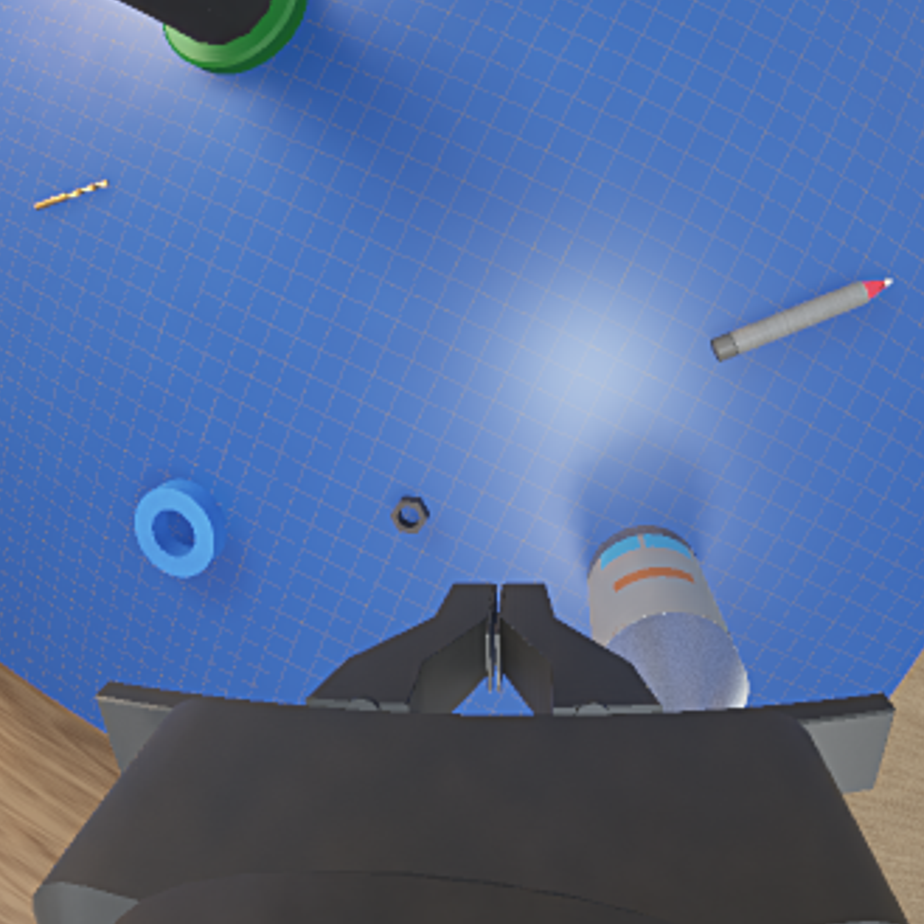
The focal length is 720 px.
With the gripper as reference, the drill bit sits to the left.
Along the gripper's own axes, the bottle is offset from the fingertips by 2 inches to the right, 3 inches down and 5 inches forward.
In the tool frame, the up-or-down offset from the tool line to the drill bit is 5 inches up.
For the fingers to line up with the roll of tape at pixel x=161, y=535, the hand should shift 9 inches to the left.
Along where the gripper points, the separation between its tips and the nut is 9 inches.
